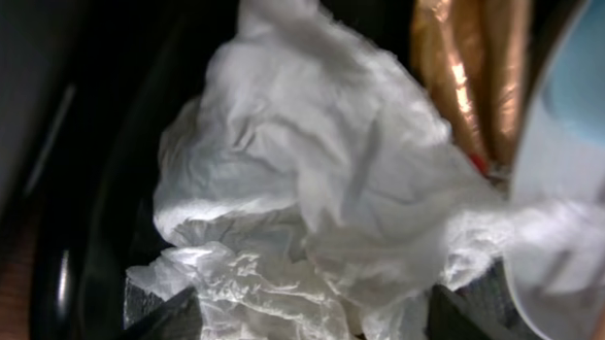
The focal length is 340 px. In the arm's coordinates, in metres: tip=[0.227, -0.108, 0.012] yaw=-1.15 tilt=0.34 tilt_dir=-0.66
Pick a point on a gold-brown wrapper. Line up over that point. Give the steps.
Gold-brown wrapper: pixel (466, 71)
Where the gripper would land: (312, 299)
Error right in the picture ≈ 0.050 m
Error up in the picture ≈ 0.064 m
Picture right, in the arm's axes = (cos(yaw), sin(yaw)) = (cos(-1.15), sin(-1.15)) = (0.408, -0.913)
Picture up, in the arm's axes = (-sin(yaw), cos(yaw)) = (0.913, 0.408)
Move = error right × picture right + error up × picture up = 0.050 × (0.408, -0.913) + 0.064 × (0.913, 0.408) = (0.079, -0.020) m
Goal = tip + move = (0.227, -0.108) + (0.079, -0.020) = (0.306, -0.128) m
Length of the move = √(0.079² + (-0.020)²) = 0.081 m
Lined up to begin with (within 0.02 m)? 0.081 ≥ 0.02, so no
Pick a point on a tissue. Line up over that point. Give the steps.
Tissue: pixel (307, 196)
Where the gripper would land: (312, 299)
Error right in the picture ≈ 0.001 m
Error up in the picture ≈ 0.028 m
Picture right, in the arm's axes = (cos(yaw), sin(yaw)) = (cos(-1.15), sin(-1.15)) = (0.408, -0.913)
Picture up, in the arm's axes = (-sin(yaw), cos(yaw)) = (0.913, 0.408)
Move = error right × picture right + error up × picture up = 0.001 × (0.408, -0.913) + 0.028 × (0.913, 0.408) = (0.026, 0.011) m
Goal = tip + move = (0.227, -0.108) + (0.026, 0.011) = (0.253, -0.097) m
Length of the move = √(0.026² + 0.011²) = 0.028 m
Lined up to begin with (within 0.02 m)? 0.028 ≥ 0.02, so no
